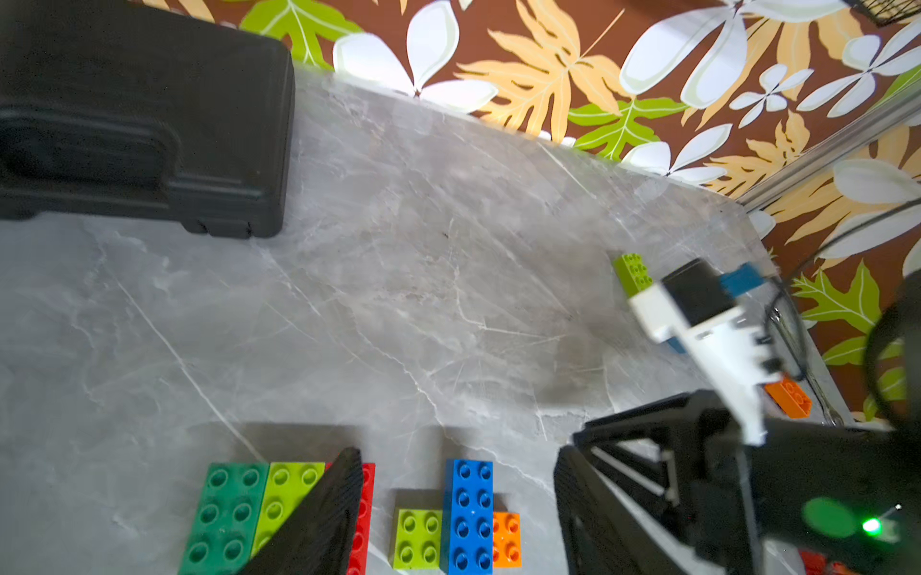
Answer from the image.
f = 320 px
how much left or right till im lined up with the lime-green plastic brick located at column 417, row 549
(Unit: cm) About 2.8 cm left, I think.
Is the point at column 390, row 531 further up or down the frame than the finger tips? The point at column 390, row 531 is further down in the frame.
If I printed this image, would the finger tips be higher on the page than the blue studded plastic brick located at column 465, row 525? Yes.
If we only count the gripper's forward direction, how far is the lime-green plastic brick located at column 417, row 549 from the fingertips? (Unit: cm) Around 5.8 cm to go.
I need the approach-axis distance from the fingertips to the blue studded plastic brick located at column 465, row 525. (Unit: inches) 2.5 in ahead.
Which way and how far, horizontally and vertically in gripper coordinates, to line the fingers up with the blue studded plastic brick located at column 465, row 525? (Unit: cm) Move 0.5 cm right and 14.8 cm down.
